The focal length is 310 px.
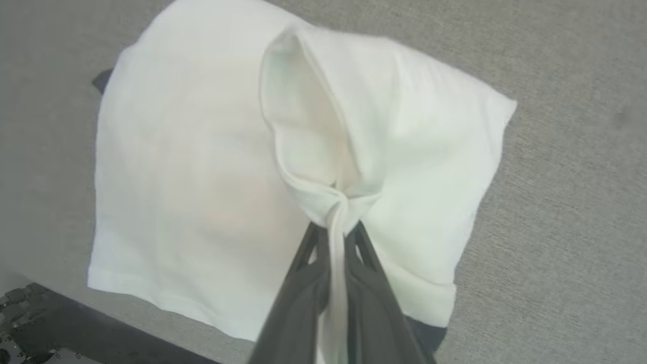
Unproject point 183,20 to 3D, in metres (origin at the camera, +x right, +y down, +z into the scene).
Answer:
(-0.076, -0.088, 0.168)

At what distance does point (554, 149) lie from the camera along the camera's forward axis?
0.194 m

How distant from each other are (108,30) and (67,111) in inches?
2.41

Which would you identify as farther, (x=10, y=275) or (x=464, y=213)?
(x=10, y=275)

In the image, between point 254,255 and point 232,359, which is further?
point 232,359

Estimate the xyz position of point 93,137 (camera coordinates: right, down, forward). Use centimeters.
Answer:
(-15.4, -3.0, 20.4)

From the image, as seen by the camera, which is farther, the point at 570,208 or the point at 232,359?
the point at 232,359

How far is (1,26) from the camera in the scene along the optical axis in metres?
0.204

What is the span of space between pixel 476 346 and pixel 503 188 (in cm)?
10.7

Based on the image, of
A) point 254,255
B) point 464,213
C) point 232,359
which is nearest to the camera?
point 464,213

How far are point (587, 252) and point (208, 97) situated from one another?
255 mm

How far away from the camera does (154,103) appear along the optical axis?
0.170 meters

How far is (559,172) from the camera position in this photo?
194mm

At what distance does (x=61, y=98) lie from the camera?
20.3cm

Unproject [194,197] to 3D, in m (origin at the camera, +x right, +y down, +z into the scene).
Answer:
(-0.074, 0.009, 0.175)

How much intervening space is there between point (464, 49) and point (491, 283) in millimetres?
151

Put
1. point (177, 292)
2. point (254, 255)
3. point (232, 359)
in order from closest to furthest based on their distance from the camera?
point (254, 255) → point (177, 292) → point (232, 359)

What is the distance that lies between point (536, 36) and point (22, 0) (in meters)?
0.344

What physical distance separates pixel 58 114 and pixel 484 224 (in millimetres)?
292

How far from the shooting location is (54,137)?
206mm

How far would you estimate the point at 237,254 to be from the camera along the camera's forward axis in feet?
0.591

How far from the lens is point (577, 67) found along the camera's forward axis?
196 millimetres

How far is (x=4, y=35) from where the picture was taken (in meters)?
0.204
